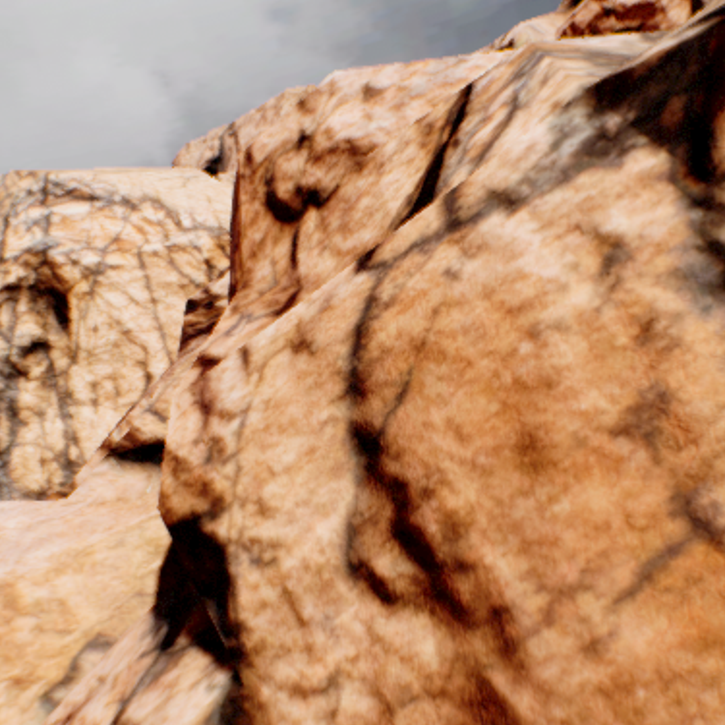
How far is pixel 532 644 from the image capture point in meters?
3.49

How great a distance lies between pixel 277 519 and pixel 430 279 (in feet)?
7.15

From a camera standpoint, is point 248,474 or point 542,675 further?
point 248,474

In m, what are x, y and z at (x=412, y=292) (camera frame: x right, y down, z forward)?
(0.39, -0.52, 4.66)

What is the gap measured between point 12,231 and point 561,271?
21.2 metres

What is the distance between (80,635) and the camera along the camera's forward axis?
754 centimetres

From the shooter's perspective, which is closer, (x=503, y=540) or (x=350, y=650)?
(x=503, y=540)

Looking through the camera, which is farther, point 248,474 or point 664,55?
point 248,474

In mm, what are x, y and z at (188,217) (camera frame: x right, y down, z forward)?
(-5752, -4845, 21288)

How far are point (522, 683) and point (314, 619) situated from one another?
1584 mm

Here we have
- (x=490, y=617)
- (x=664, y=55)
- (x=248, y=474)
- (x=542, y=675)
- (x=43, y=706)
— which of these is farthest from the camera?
(x=43, y=706)

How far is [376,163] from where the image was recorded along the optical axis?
6717 mm

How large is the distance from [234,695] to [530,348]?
10.9ft

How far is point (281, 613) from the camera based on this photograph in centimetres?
459

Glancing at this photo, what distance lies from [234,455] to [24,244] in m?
18.4

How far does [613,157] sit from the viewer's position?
13.3 feet

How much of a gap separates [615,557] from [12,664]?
7.14 metres

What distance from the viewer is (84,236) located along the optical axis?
807 inches

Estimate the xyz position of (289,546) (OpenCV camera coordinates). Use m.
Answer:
(-0.54, 1.39, 4.69)

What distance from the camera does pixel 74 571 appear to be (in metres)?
8.05

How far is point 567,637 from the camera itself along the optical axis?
3.37 meters

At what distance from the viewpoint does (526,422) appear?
3.76 meters

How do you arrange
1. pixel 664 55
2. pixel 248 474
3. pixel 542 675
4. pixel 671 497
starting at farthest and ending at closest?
pixel 248 474 > pixel 664 55 > pixel 542 675 > pixel 671 497
